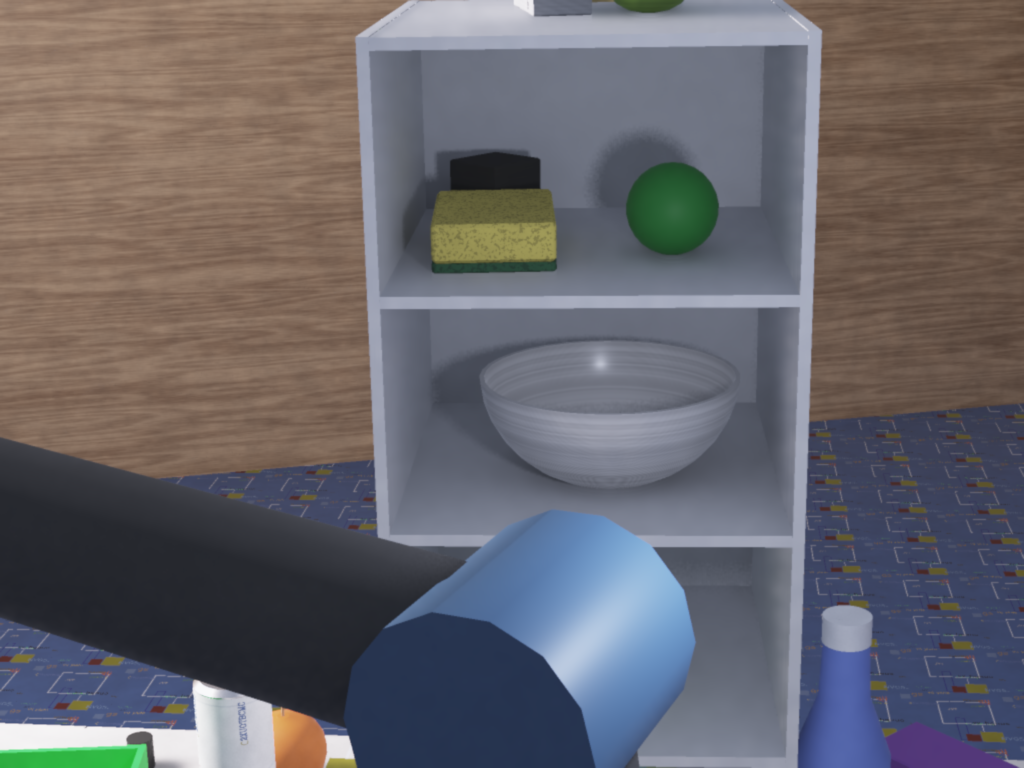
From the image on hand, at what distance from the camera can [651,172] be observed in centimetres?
103.1

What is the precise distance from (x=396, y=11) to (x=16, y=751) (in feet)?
1.90

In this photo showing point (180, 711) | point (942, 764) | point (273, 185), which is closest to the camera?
point (942, 764)

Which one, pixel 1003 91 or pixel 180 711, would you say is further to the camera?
pixel 1003 91

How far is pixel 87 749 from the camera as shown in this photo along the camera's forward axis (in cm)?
120.1

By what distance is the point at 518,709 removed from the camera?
0.47 metres

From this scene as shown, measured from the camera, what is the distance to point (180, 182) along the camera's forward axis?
4.13 metres

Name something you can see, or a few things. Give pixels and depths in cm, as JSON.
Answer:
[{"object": "sponge", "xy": [493, 231], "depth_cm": 100.6}]

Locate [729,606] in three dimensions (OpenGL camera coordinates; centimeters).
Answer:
(15.9, -16.2, -124.3)

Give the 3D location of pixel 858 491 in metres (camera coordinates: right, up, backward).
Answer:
(0.843, -0.262, -4.145)

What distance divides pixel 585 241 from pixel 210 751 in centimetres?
44.0

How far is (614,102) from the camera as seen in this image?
1179 millimetres

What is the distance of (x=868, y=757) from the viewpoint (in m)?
1.04

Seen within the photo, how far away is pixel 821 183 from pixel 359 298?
1252 mm

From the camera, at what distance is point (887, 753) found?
105.0 centimetres

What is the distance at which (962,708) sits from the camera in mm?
3076

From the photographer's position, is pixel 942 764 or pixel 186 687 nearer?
pixel 942 764

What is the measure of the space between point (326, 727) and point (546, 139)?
205.4cm
